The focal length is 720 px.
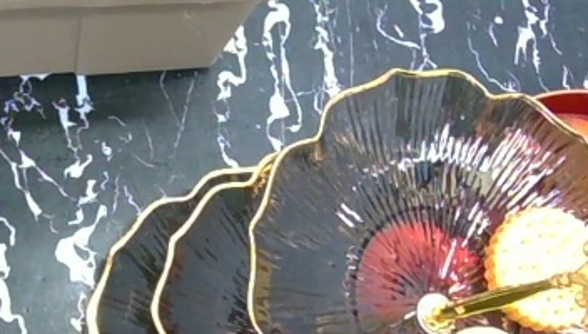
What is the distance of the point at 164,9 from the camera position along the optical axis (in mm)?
421

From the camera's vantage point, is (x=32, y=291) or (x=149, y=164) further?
(x=149, y=164)

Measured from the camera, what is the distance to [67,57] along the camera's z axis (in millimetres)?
470

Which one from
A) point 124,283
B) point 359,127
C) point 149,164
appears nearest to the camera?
point 359,127

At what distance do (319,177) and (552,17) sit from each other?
1.527 ft

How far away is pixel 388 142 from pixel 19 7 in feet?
0.640

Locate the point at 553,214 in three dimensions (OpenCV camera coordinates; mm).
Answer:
(100, 20, 302)

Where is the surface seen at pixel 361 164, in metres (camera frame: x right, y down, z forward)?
(0.024, 0.000, 0.277)

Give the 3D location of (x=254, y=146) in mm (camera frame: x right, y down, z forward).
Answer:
(-30, -15, 543)

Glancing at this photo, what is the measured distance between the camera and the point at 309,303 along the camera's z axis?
0.248 m

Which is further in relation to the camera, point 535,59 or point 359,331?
point 535,59

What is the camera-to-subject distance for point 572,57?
0.659 meters

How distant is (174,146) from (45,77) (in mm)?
104

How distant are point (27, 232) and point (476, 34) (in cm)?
39.4

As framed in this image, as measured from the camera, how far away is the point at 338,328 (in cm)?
25.3

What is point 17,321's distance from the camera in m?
0.450

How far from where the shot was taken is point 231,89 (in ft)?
1.803

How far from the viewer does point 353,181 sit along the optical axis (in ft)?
0.896

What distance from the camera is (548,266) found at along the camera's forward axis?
296 mm

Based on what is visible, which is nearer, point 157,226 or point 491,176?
point 491,176

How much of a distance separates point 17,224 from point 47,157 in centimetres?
5.2

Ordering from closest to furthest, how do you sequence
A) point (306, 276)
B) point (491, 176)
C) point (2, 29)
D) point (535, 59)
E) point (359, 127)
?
1. point (306, 276)
2. point (359, 127)
3. point (491, 176)
4. point (2, 29)
5. point (535, 59)

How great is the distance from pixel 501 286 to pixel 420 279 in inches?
1.28
